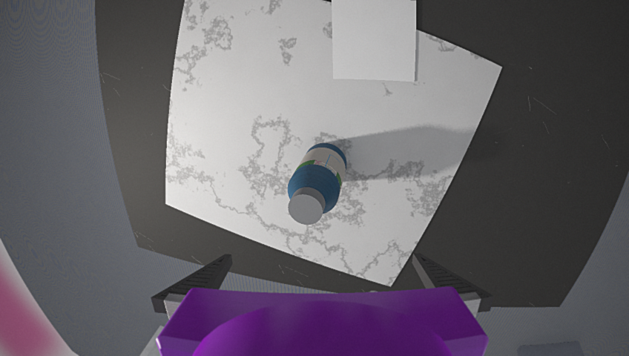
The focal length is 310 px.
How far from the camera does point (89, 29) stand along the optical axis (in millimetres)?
1125

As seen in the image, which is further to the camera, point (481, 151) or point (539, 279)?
point (539, 279)

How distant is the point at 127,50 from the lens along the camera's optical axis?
1.098 ft

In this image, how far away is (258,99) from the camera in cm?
33.0

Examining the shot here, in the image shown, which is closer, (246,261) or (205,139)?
(205,139)

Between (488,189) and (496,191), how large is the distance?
0.012m

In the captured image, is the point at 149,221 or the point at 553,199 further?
the point at 149,221

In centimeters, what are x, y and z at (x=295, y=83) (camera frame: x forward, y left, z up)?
(31.5, 2.0, 9.9)

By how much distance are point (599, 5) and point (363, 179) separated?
355 mm

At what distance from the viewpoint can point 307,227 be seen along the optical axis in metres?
0.392

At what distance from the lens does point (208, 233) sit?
43.8 centimetres

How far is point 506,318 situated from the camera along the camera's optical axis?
137.4 centimetres

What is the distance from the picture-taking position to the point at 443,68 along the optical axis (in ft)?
0.907

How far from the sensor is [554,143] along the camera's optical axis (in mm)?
280

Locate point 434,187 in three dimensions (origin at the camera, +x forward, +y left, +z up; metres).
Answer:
(0.333, -0.136, -0.011)

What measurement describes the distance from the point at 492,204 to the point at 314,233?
0.748 ft

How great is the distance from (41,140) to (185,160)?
2059 mm
